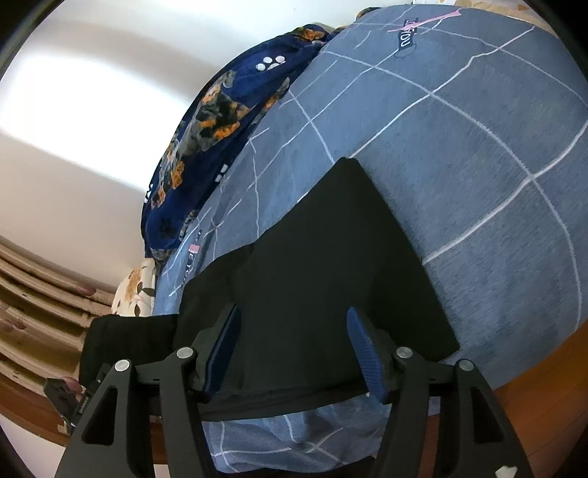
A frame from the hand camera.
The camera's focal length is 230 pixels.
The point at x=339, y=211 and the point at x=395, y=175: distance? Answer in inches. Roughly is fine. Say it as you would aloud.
Two inches.
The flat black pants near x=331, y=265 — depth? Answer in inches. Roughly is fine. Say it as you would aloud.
Six inches.
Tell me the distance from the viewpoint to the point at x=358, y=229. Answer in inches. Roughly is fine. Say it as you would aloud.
Six inches.
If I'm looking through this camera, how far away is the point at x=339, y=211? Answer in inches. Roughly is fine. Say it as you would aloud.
Six inches.
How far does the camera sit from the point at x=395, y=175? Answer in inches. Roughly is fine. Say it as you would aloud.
Six inches.
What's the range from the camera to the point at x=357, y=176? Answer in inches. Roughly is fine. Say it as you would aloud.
Six inches.
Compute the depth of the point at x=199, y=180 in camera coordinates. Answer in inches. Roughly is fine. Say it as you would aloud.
Nineteen inches.
